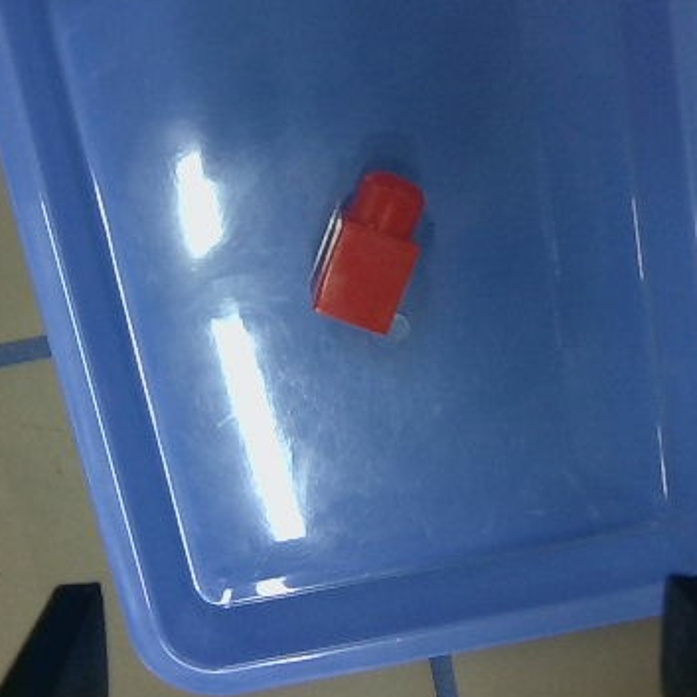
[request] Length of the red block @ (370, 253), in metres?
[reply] 0.058
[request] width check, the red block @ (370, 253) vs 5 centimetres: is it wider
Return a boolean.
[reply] False
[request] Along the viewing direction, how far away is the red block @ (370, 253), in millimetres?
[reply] 341
